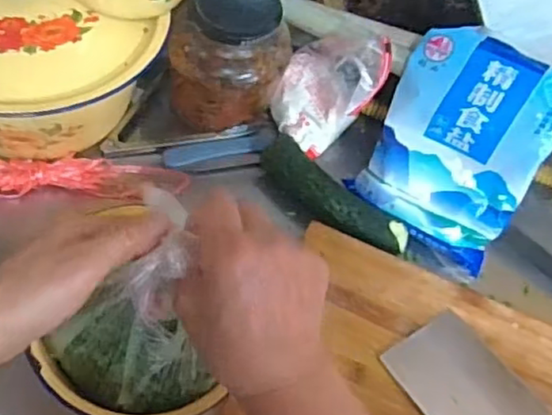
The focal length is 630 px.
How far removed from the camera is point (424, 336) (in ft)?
1.767

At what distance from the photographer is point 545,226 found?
629 mm

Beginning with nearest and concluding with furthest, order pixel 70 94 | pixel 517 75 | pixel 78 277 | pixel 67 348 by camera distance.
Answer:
pixel 78 277
pixel 67 348
pixel 70 94
pixel 517 75

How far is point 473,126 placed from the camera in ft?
1.898

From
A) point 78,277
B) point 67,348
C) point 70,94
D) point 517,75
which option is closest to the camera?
point 78,277

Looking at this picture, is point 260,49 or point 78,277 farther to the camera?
point 260,49

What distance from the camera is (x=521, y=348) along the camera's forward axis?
55.9 centimetres

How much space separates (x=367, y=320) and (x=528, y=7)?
320 millimetres

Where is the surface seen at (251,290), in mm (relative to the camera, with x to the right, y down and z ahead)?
(-14, 43, 325)

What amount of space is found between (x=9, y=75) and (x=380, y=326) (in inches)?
14.61

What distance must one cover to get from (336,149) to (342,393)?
0.382 metres

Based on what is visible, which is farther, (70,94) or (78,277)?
(70,94)

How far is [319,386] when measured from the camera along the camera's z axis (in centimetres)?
32.4

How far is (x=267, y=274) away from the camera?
1.074 feet

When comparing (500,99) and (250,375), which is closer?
(250,375)

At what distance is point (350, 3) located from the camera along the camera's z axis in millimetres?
666

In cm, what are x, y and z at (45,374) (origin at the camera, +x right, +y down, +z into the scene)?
(-15.6, 11.3, 40.3)

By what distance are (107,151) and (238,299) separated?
0.325 m

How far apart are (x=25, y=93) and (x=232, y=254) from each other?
0.277 m

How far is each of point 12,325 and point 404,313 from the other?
343 mm

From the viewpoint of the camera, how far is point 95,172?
578mm

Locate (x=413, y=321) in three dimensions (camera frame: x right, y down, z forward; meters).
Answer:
(0.111, 0.096, 0.548)

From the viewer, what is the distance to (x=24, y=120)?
0.504m
